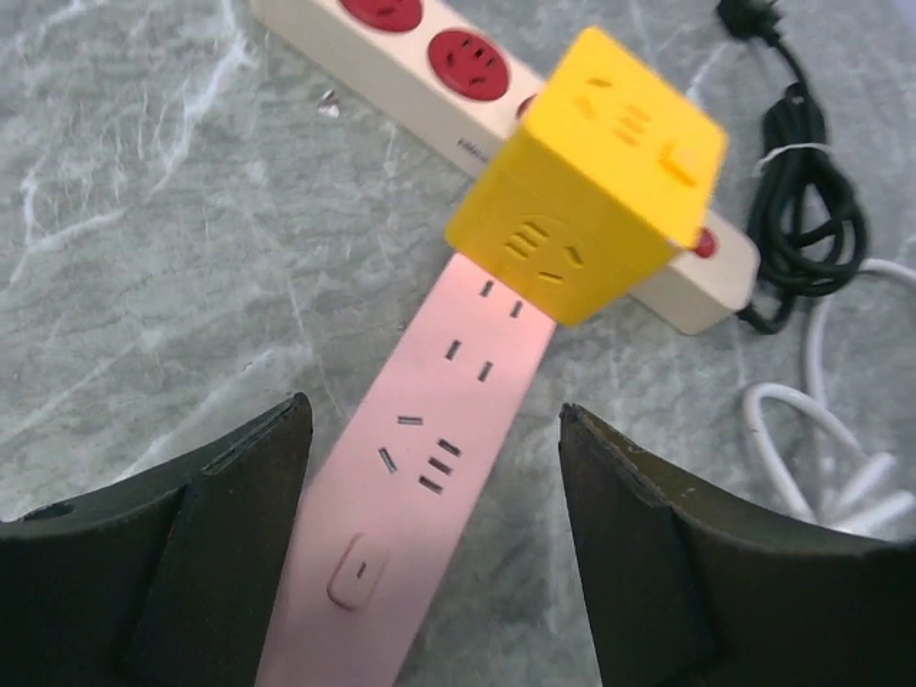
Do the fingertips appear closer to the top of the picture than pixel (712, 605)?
Yep.

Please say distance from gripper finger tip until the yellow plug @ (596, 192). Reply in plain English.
Something like 7.4 centimetres.

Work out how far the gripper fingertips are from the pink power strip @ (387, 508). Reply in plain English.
It's 2.9 centimetres.

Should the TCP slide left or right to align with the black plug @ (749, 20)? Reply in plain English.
Right, judging by the image.

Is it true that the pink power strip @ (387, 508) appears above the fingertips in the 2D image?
Nope.

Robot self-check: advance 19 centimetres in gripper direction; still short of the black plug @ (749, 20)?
Yep.

